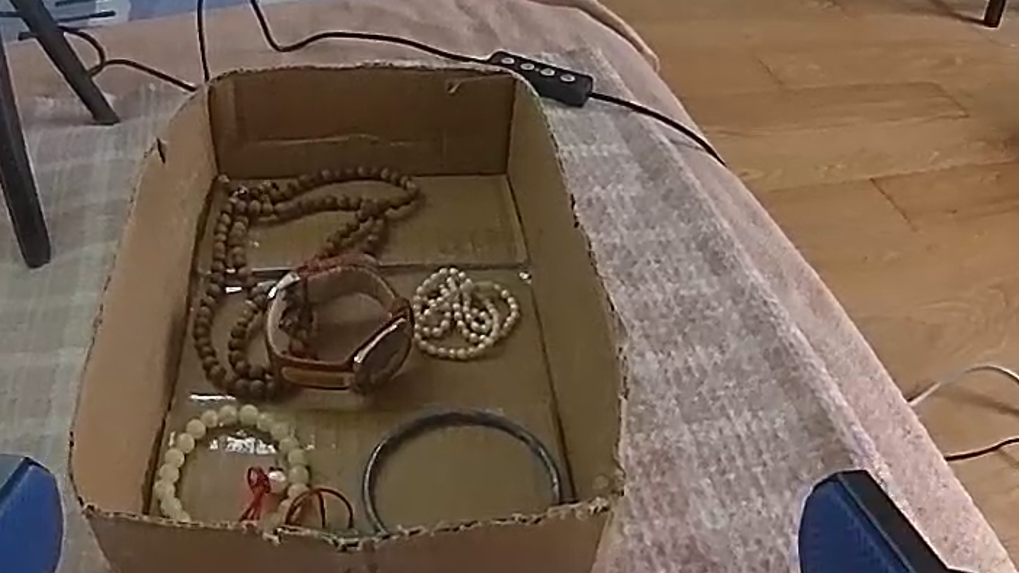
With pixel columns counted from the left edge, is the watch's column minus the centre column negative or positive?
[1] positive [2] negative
2
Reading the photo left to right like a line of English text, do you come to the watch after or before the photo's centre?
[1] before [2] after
1
